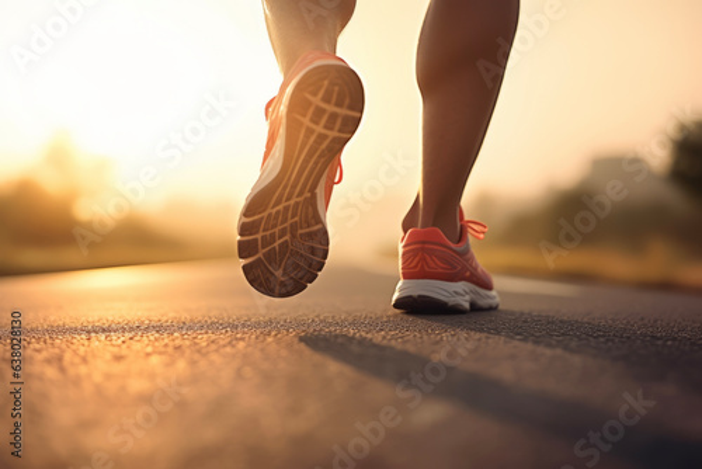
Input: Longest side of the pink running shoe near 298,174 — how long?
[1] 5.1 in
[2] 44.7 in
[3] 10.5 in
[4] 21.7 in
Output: [3]
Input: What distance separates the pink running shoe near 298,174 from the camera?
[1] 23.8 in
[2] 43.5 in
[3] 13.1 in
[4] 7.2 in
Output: [2]
